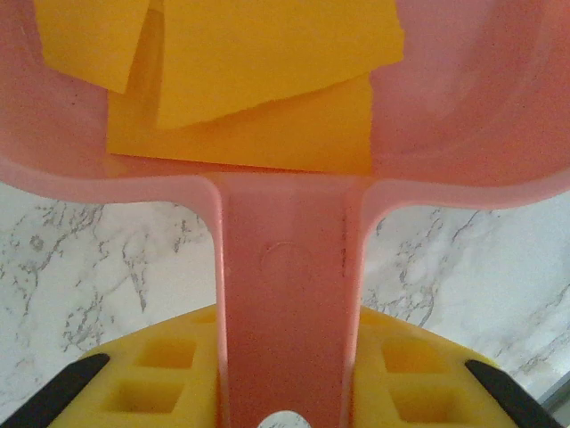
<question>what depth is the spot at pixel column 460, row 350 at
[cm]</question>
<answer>~7.1 cm.</answer>
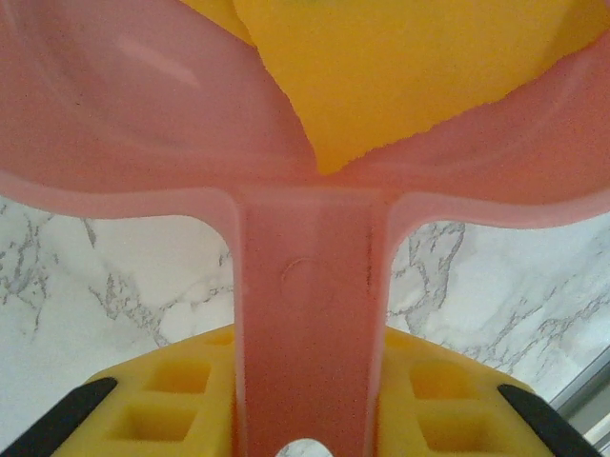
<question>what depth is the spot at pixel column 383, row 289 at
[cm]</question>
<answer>~6.4 cm.</answer>
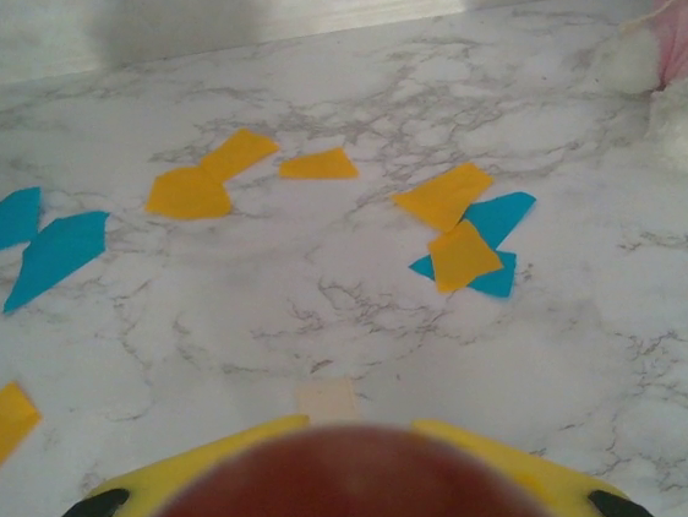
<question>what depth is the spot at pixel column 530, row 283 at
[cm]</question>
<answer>~31.9 cm.</answer>
